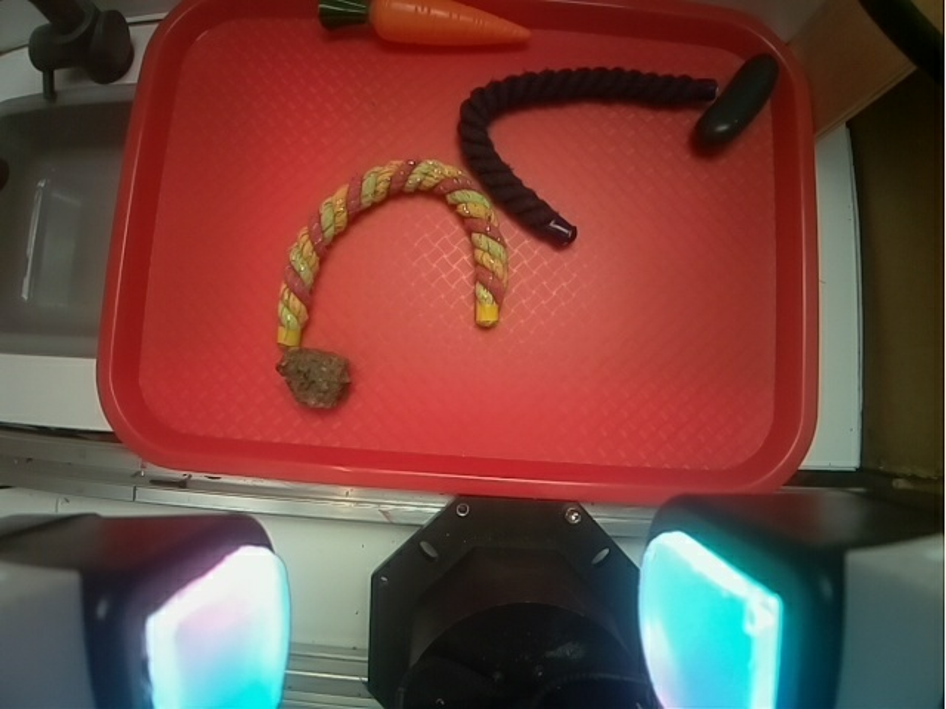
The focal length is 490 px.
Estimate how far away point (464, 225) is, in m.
0.279
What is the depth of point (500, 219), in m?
0.280
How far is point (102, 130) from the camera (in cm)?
30.4
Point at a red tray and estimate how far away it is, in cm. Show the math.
Pixel: (664, 384)
Edges: (111, 251), (816, 251)
Span in pixels = 816 − 111 = 705 px
True span ≈ 41.3 cm
Distance = focal length × true span / span in pixels = 490 × 41.3 / 705 = 28.7 cm
